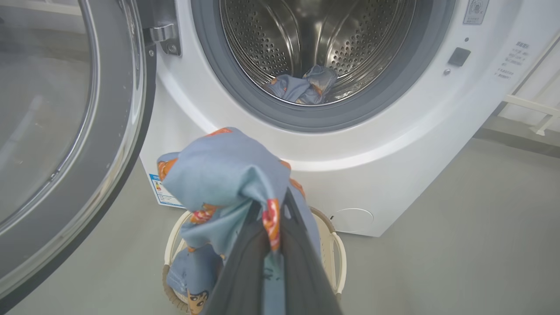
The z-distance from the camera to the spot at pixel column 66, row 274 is 38 centimetres.
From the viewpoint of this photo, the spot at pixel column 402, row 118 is 33 centimetres away.
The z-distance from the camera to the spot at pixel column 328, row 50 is 59 centimetres.
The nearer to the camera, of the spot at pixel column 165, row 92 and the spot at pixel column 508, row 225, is the spot at pixel column 165, row 92.
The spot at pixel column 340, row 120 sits 34 centimetres from the camera.
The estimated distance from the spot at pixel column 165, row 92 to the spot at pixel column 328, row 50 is 45 centimetres.
